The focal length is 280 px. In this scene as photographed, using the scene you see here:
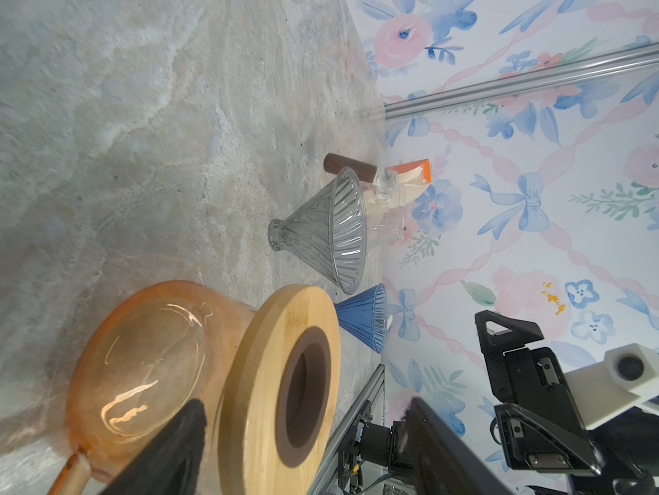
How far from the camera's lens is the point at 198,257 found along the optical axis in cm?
19.5

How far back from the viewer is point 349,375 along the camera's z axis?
0.542 metres

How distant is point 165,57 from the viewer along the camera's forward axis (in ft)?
0.563

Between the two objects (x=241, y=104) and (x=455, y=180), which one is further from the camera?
(x=455, y=180)

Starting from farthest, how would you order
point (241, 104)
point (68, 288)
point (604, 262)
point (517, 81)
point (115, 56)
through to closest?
point (517, 81) > point (604, 262) > point (241, 104) > point (115, 56) > point (68, 288)

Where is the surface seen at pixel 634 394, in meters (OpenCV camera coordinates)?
(0.260, 0.117, 0.258)

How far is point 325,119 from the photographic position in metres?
0.426

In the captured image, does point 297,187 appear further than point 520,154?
No

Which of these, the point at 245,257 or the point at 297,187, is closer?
the point at 245,257

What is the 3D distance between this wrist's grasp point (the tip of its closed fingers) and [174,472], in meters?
0.040

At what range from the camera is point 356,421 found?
0.561 m

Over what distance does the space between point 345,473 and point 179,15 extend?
0.638m

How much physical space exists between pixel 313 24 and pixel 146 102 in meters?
0.311

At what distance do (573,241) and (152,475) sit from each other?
0.914m

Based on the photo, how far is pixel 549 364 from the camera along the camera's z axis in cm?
31.5

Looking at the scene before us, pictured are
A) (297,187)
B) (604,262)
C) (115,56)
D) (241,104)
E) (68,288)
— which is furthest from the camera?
(604,262)

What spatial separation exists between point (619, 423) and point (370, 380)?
0.482 meters

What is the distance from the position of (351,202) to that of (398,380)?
2.328 ft

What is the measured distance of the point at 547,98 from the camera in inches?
30.06

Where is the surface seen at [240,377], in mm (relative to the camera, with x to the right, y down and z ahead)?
(-33, 44, 98)

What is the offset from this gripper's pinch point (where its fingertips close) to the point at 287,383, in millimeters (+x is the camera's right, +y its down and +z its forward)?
(-10, 3, 26)

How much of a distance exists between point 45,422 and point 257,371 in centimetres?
10.7

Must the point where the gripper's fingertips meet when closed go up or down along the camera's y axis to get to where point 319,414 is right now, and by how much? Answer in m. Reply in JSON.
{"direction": "down", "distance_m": 0.034}

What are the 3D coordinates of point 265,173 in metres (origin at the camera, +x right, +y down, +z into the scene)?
(-0.066, -0.069, 0.277)

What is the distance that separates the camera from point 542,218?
74.8 cm

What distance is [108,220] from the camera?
139mm

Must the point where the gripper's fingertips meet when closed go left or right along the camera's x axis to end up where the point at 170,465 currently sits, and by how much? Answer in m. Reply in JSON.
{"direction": "left", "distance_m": 0.031}
